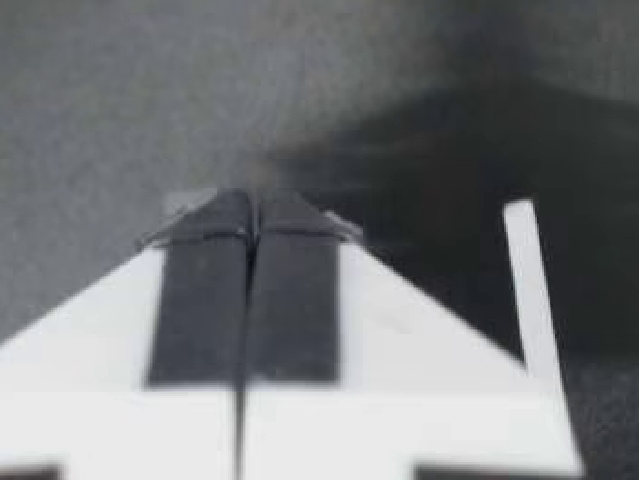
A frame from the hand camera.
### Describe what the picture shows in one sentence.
A blurry close-up shows a white gripper with dark pads on its two fingers over a plain grey surface, with a dark shadow and a narrow white strip on the right.

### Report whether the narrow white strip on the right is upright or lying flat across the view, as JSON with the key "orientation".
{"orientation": "upright"}

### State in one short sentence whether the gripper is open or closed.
The gripper is closed.

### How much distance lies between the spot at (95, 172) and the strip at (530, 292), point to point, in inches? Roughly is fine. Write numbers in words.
six inches

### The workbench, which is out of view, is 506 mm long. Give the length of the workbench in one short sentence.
The workbench is 506 mm long.

